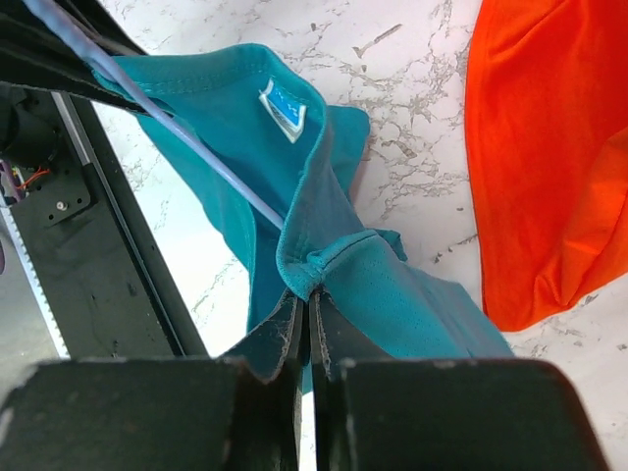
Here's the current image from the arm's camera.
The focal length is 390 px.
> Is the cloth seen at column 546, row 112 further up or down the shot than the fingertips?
up
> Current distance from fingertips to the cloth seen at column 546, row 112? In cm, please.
38.4 centimeters
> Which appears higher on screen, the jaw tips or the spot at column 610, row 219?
the spot at column 610, row 219
